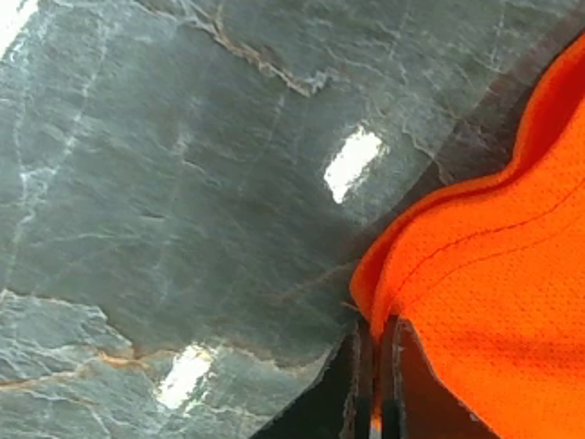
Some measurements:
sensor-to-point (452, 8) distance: 13 centimeters
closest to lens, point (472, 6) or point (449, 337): Point (472, 6)
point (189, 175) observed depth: 13 centimeters
